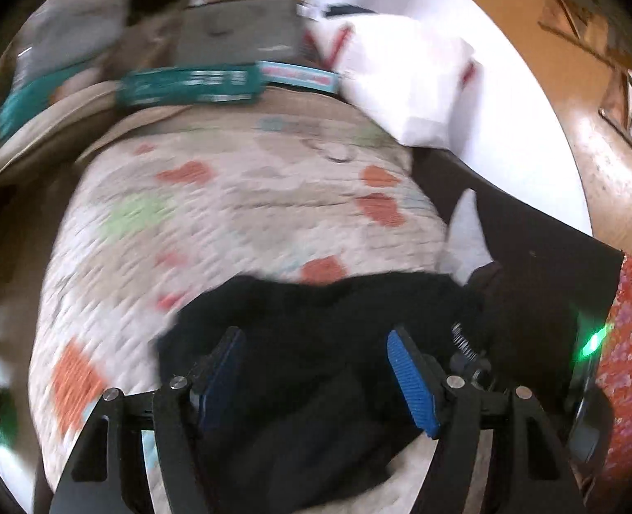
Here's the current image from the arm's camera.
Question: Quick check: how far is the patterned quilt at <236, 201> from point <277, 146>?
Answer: 0.187 m

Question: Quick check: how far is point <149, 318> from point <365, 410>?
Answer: 0.221 m

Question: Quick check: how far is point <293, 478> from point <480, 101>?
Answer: 0.851 m

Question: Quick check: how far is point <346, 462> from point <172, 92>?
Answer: 0.638 m

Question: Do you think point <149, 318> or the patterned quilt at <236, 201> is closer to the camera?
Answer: point <149, 318>

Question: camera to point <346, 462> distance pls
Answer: 0.163 m

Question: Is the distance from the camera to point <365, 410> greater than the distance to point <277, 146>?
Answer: no

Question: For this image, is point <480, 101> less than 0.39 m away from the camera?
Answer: no

